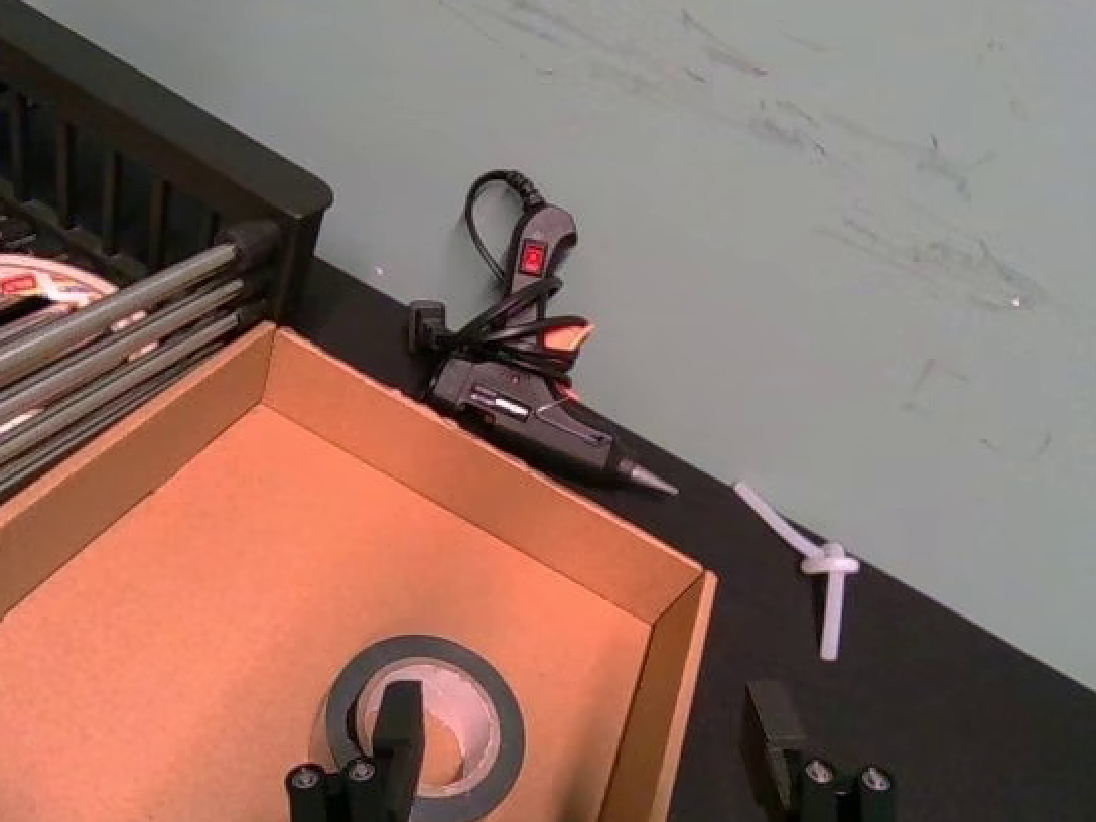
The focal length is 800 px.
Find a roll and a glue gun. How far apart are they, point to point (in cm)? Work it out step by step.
Roll: pixel (468, 696), depth ≈ 25.1 cm
Glue gun: pixel (500, 379), depth ≈ 35.5 cm
Gap in the image plane ≈ 11.1 cm
Depth gap = 35.5 - 25.1 = 10.4 cm
Straight-line distance = √(gap in the image plane² + depth gap²) = √(11.1² + 10.4²) = 15.2 cm
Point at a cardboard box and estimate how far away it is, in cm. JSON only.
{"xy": [129, 645], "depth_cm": 24.0}
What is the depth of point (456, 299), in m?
0.41
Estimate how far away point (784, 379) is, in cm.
37.7
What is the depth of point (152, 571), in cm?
26.0
